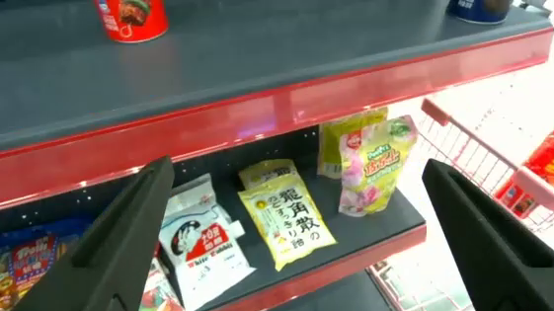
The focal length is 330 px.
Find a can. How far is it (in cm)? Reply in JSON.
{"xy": [132, 18], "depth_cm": 32.4}
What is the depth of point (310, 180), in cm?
75.3
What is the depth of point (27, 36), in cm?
36.3
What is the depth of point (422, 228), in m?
0.68
